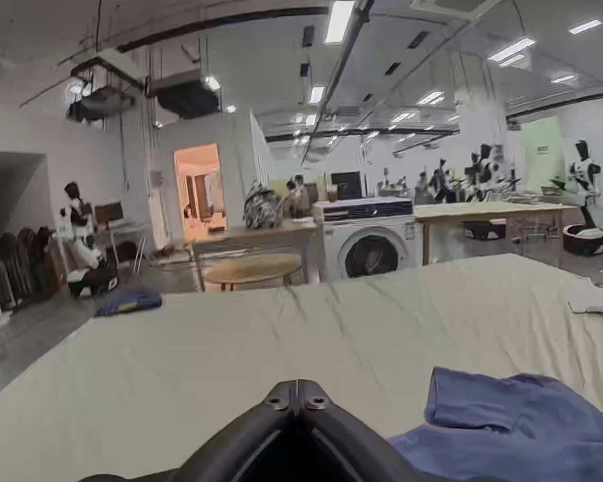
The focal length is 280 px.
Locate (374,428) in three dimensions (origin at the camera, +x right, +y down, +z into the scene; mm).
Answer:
(124, 309, 385)

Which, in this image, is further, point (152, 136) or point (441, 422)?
point (152, 136)

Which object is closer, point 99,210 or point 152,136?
point 99,210

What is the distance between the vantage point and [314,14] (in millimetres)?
3382

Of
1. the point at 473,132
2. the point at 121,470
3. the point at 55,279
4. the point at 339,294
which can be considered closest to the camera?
the point at 121,470

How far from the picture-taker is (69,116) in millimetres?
4164

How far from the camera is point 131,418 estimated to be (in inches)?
15.83

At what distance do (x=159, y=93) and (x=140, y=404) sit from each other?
5.76 m

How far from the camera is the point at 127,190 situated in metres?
5.47

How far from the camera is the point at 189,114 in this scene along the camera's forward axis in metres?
5.84

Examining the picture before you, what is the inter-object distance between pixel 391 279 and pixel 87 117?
678.2 centimetres

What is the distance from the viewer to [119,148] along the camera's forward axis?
210.12 inches

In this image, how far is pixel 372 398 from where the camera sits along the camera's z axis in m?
0.46

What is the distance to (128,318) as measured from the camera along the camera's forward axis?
86.5 cm

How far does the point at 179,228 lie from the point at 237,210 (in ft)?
5.01

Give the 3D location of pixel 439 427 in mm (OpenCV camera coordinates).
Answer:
(232, 303, 358)

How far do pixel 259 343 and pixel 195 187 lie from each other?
650.1 cm

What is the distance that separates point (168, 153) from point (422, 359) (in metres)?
7.04

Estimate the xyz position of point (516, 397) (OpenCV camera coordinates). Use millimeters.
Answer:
(406, 282, 365)

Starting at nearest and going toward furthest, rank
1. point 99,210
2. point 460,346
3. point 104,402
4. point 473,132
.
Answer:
point 104,402 < point 460,346 < point 99,210 < point 473,132

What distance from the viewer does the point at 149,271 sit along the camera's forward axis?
4179 millimetres

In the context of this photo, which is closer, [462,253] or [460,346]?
[460,346]

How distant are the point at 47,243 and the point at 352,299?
458.8 centimetres
